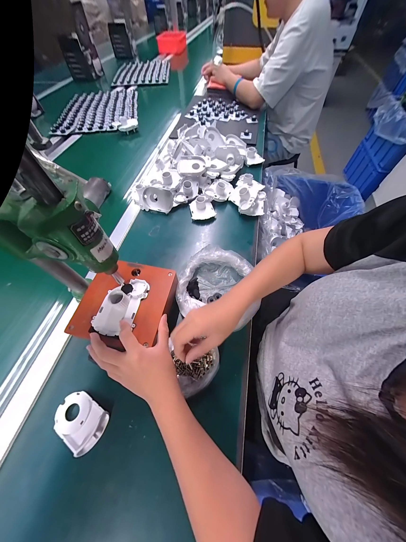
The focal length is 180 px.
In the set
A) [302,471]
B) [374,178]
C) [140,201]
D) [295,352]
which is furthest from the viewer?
[374,178]

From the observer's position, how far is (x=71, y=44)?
3.313ft

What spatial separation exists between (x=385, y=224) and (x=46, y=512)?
569 mm

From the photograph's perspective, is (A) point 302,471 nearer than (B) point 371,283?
Yes

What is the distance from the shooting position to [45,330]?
37.5 cm

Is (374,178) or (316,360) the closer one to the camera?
(316,360)

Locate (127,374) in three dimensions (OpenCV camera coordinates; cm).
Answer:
(-10.9, 14.9, 26.5)

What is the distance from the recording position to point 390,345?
0.178 metres

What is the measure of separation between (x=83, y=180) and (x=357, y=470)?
16.18 inches

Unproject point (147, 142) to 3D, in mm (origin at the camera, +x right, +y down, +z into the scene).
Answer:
(-235, -548, 779)

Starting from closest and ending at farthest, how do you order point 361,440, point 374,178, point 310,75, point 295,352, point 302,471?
point 361,440 < point 302,471 < point 295,352 < point 310,75 < point 374,178

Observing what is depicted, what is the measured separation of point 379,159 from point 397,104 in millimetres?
305

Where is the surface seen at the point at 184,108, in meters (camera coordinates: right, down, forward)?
(-0.168, -1.446, 1.634)

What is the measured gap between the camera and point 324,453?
6.82 inches

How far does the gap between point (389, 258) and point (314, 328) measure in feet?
0.396

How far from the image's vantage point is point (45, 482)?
261mm

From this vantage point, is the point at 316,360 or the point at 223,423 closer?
the point at 316,360

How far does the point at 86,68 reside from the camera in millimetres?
1080

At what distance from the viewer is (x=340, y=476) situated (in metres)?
0.152

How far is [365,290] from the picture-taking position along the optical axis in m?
0.220

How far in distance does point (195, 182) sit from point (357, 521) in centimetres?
63.5

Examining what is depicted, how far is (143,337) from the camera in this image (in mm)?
295

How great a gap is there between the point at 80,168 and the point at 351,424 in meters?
1.154
